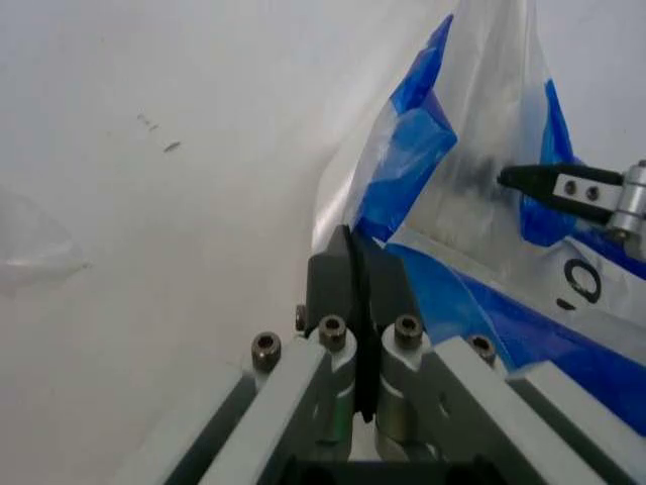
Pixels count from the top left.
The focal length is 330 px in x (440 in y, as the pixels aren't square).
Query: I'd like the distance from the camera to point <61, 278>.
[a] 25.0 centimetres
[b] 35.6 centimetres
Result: [a] 25.0 centimetres
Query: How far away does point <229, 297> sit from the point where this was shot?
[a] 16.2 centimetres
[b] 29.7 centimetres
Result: [b] 29.7 centimetres
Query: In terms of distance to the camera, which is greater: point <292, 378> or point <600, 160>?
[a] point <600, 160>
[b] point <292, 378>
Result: [a] point <600, 160>
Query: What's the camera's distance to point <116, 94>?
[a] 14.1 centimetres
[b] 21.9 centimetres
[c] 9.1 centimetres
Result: [b] 21.9 centimetres
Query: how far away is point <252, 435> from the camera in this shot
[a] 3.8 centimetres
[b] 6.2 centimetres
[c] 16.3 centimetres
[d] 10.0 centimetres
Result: [b] 6.2 centimetres
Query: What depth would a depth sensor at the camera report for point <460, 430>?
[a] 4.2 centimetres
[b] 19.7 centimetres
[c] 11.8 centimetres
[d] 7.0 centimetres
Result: [d] 7.0 centimetres
